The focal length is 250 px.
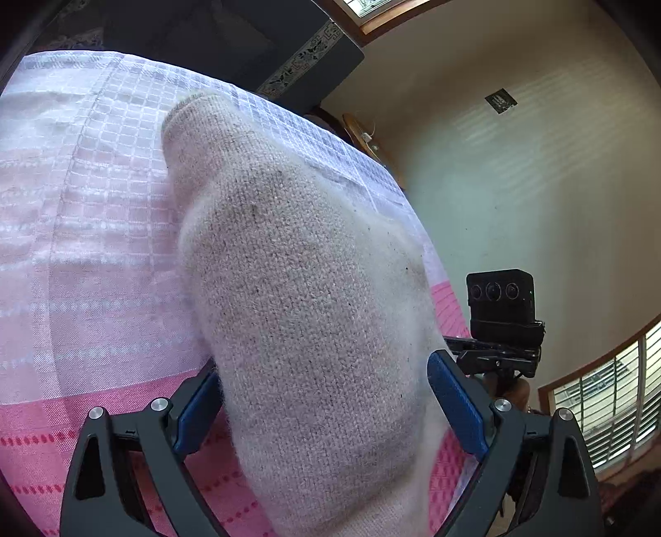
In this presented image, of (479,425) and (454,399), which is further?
(454,399)

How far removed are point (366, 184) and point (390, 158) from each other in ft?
4.021

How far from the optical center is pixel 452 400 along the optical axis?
0.082 meters

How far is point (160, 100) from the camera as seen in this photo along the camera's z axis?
147 millimetres

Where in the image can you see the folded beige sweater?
(306, 298)

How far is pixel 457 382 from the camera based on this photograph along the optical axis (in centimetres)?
8.4

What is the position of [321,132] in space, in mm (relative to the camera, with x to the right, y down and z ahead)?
(-18, -270, 413)

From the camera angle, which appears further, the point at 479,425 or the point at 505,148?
the point at 505,148

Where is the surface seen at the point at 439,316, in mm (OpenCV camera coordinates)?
(216, 73, 473)

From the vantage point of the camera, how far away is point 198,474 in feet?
0.270

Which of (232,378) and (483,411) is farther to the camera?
(232,378)

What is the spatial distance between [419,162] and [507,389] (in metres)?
1.658

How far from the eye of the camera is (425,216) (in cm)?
155.7

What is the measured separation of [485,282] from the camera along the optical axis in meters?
0.242

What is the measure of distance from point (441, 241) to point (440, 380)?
1.606 meters

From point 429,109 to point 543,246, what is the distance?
1187 mm

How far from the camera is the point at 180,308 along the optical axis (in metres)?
0.118

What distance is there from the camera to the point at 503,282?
22.2 centimetres
